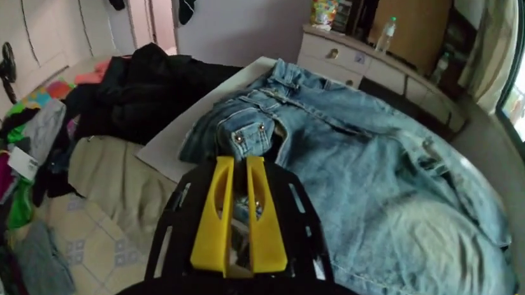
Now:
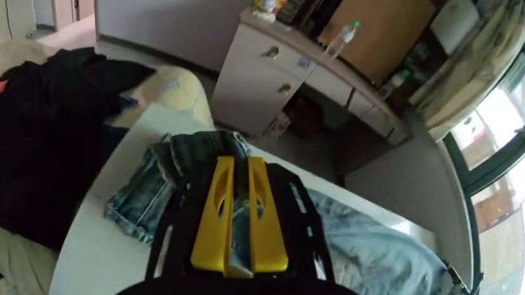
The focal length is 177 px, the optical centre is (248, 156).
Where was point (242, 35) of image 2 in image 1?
[307, 42]
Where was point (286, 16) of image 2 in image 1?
[339, 27]
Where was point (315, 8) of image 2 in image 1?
[360, 16]
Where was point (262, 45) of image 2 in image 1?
[324, 49]
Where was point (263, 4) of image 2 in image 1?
[318, 19]
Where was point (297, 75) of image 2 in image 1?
[356, 71]
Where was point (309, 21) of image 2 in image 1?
[358, 28]
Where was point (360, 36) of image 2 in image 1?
[401, 30]
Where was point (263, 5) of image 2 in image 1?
[319, 20]
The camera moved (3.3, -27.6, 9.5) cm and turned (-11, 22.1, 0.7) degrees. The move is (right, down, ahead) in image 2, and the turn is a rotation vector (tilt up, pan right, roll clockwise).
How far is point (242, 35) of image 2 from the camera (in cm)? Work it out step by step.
Same point in image 1: (307, 42)
Lens distortion: too large to triangulate
Estimated depth ≈ 71.3 cm
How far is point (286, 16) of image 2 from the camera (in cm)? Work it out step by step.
Same point in image 1: (339, 27)
Lens distortion: too large to triangulate
Estimated depth ≈ 86.9 cm
